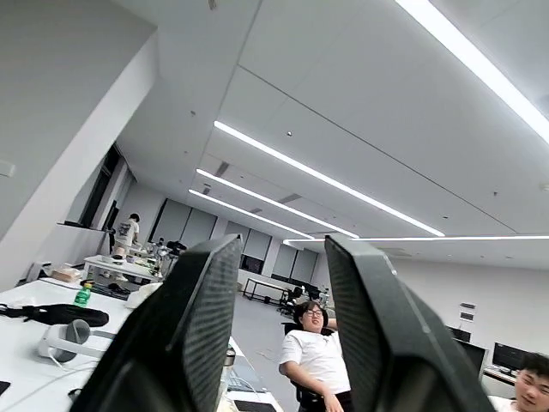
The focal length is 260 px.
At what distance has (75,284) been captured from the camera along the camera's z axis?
1628 millimetres

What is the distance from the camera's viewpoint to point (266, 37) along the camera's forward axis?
185.0cm

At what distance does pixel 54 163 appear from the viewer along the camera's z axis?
1.768 meters

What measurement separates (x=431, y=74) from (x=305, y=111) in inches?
41.44

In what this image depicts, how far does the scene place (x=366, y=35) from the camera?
1.619m

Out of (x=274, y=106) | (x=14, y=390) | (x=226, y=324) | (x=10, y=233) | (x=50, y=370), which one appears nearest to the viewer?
(x=226, y=324)

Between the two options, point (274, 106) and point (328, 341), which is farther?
point (274, 106)

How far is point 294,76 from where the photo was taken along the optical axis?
2108 mm

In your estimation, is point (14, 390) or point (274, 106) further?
point (274, 106)

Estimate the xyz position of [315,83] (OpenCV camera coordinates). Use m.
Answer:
(0.284, -1.147, 2.112)

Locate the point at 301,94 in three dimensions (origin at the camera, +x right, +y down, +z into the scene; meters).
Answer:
(0.186, -1.138, 2.274)

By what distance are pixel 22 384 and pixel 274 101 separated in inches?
97.72

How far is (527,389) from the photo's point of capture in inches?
42.39

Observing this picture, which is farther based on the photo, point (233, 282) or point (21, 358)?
point (21, 358)

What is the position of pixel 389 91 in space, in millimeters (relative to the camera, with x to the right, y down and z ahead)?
(825, -1005, 1962)

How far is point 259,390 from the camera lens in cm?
99.3

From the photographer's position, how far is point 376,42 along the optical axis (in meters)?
1.644

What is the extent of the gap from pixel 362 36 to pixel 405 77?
16.87 inches

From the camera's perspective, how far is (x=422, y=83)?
5.962 feet

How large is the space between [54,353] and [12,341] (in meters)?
0.185

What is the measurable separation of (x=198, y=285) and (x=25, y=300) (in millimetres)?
1555

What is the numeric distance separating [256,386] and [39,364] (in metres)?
0.706

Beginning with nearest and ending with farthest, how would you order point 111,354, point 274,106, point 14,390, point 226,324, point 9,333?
1. point 111,354
2. point 226,324
3. point 14,390
4. point 9,333
5. point 274,106
